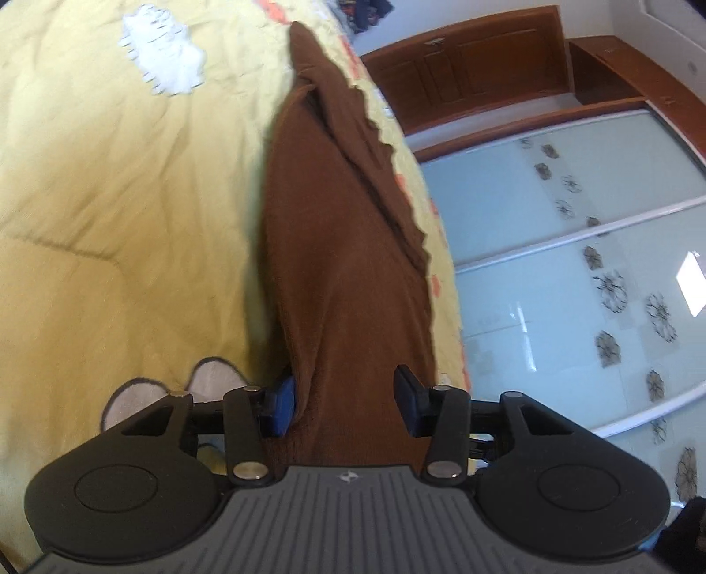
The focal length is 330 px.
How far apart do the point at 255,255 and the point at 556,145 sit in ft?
5.974

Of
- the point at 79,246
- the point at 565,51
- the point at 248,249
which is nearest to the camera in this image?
the point at 79,246

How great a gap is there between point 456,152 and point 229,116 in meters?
1.785

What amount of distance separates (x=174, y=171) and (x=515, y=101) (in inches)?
127.60

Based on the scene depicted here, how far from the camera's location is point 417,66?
6.967 ft

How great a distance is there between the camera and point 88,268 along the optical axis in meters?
0.081

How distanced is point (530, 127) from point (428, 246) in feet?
4.478

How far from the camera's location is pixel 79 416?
6.7 cm

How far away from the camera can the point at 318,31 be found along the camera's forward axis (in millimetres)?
399

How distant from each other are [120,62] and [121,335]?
12.0 cm

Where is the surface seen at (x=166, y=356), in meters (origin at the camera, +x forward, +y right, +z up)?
(0.105, -0.066, -0.022)

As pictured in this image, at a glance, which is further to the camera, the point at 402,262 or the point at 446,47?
the point at 446,47

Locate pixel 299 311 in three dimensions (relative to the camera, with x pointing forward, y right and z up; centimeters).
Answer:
(17.1, -2.5, -0.9)

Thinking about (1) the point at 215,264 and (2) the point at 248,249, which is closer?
(1) the point at 215,264

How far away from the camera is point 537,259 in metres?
1.137

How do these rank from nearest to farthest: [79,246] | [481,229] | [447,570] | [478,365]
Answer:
1. [447,570]
2. [79,246]
3. [478,365]
4. [481,229]

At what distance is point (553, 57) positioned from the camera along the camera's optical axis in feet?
6.092

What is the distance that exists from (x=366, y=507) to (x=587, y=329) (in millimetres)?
1184

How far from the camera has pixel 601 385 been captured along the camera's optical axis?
2.625ft

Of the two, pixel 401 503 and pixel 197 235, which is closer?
pixel 401 503

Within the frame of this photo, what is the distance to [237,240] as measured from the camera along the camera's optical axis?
0.156 meters

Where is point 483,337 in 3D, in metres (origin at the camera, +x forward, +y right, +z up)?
(1.103, 0.484, -0.154)

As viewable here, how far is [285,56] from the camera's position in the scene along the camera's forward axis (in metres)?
0.259
